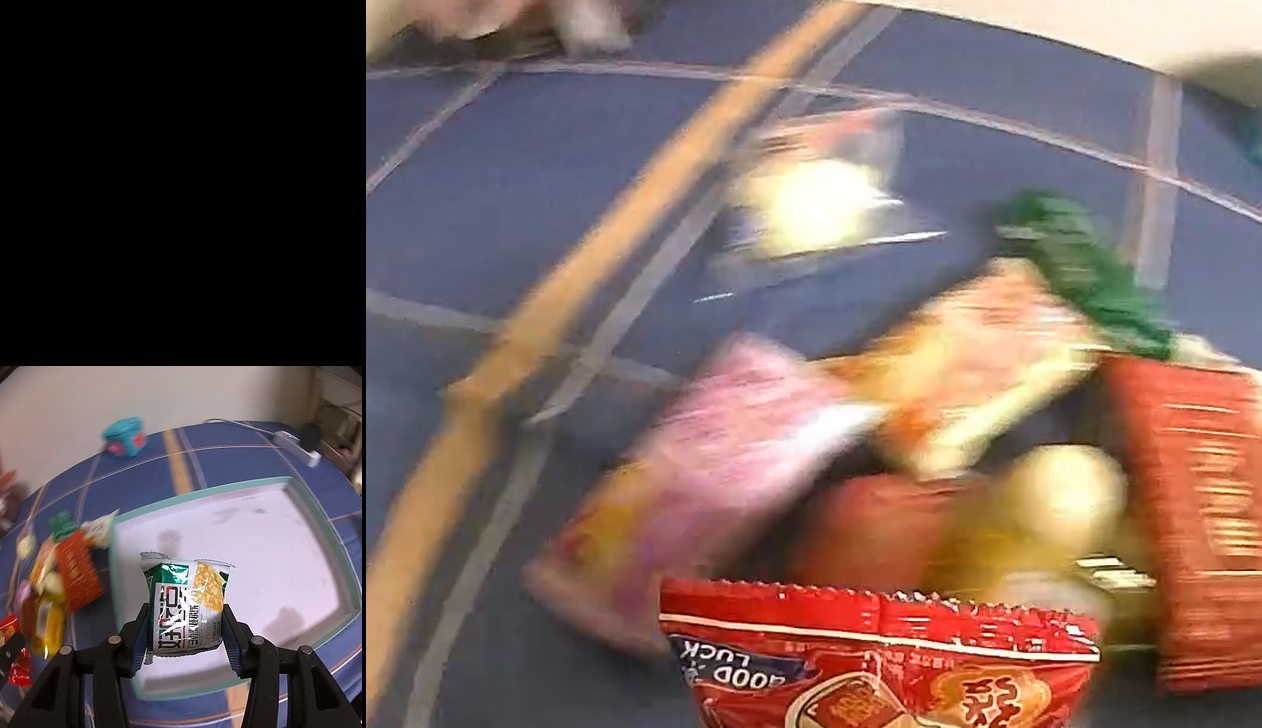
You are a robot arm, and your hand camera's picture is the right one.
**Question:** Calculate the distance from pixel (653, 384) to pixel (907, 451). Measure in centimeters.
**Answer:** ~10.3 cm

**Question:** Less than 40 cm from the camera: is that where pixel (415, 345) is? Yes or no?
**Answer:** yes

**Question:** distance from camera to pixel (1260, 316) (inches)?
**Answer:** ~11.6 in

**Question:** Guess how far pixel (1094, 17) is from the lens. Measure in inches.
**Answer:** ~17.9 in

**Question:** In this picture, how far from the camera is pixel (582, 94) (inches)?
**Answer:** ~16.7 in

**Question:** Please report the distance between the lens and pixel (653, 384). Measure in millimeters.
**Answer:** ~269 mm

